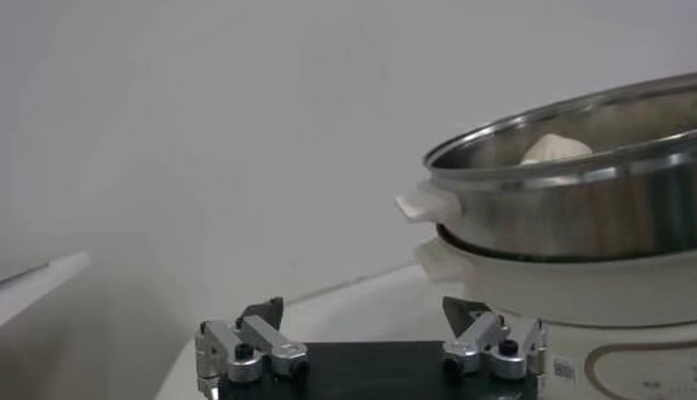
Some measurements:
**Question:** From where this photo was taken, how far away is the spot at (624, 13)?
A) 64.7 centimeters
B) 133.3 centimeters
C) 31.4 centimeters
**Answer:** A

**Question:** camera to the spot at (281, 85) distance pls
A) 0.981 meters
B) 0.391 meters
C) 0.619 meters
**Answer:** C

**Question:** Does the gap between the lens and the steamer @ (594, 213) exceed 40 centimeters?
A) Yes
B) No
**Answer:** B

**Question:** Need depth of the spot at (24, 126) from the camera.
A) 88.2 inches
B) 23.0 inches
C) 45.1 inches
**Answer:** B

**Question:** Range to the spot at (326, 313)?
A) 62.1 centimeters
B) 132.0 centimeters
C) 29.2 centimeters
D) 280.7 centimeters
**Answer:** A

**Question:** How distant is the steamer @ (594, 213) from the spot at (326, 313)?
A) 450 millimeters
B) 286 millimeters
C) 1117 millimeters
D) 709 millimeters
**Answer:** A

